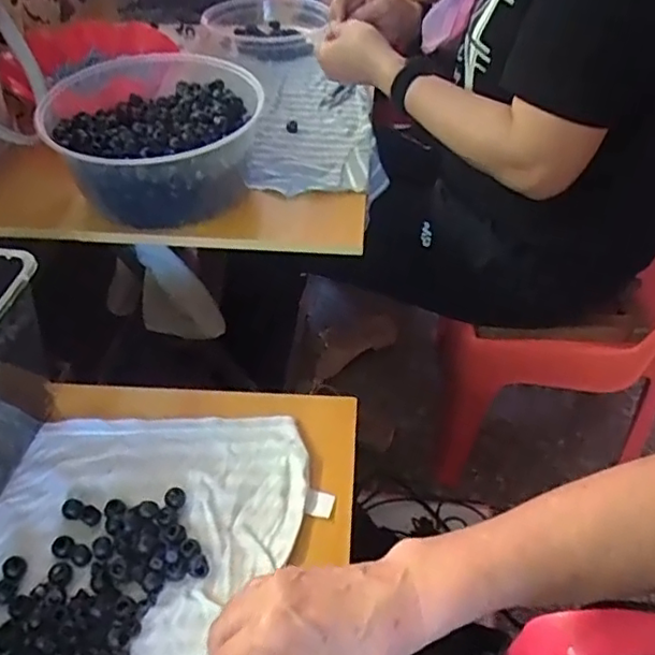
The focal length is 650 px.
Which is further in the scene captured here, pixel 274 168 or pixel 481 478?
pixel 481 478

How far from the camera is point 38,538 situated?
470 mm

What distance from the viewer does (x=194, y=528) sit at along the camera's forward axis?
0.476 metres

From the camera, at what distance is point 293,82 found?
0.932m

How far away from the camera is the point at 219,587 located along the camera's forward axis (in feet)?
1.461

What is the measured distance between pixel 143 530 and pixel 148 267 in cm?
47.1

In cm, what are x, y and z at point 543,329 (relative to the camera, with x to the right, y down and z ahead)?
(28.1, 0.2, 84.1)

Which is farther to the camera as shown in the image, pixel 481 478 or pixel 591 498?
pixel 481 478

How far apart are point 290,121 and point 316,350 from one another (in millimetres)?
509

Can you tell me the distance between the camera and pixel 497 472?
3.655 ft

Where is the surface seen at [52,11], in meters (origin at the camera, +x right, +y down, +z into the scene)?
(-0.517, -0.594, 1.215)

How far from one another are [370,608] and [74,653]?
0.645 ft

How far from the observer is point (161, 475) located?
51.0 centimetres

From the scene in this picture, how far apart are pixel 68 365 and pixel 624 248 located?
98.6cm

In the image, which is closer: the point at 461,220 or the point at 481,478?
the point at 461,220

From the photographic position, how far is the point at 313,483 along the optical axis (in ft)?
1.697

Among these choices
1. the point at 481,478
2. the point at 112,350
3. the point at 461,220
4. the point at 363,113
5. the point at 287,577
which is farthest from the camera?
the point at 112,350

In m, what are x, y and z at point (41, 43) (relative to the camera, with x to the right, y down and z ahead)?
(-0.400, -0.397, 0.904)

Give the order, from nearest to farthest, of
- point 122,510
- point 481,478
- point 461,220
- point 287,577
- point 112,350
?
point 287,577, point 122,510, point 461,220, point 481,478, point 112,350

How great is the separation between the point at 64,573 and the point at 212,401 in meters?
0.186

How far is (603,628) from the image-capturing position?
1.427ft

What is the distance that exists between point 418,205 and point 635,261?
25.9 cm

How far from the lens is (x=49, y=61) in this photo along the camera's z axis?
0.915m
